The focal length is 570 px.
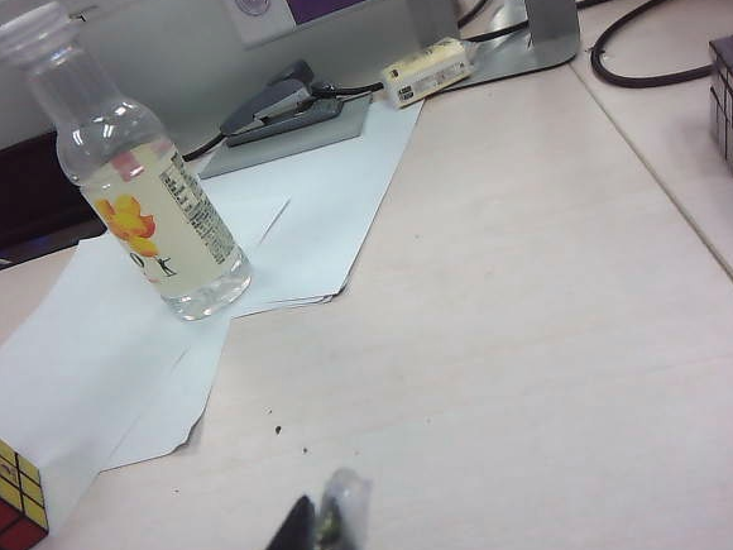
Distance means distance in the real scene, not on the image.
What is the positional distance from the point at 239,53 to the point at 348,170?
219 mm

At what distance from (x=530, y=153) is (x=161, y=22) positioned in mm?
416

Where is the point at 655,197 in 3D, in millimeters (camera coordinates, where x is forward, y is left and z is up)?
(329, -165, 44)

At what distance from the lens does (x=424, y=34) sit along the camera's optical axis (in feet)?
1.92

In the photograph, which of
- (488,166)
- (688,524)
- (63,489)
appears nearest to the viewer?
(688,524)

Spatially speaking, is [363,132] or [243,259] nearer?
[243,259]

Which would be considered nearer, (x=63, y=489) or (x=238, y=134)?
(x=63, y=489)

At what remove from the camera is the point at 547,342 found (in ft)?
0.91

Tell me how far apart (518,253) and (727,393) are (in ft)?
0.44

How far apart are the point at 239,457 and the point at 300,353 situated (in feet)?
0.23

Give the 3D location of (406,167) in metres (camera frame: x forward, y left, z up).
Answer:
(0.465, -0.032, 0.087)

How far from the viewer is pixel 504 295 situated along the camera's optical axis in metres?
0.31

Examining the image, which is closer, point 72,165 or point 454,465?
point 454,465

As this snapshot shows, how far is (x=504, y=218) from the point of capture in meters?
0.37

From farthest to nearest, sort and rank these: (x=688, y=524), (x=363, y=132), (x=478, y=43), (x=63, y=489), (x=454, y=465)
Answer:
(x=478, y=43), (x=363, y=132), (x=63, y=489), (x=454, y=465), (x=688, y=524)

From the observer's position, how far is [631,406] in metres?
0.23

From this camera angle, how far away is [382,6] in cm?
57.6

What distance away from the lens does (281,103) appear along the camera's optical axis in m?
0.60

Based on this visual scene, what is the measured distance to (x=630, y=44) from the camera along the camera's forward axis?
1.606 ft

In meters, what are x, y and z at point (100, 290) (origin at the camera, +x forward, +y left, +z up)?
(0.492, 0.226, -0.013)

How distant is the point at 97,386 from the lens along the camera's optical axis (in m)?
0.38

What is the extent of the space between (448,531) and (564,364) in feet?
0.30

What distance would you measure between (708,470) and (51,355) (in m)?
0.43
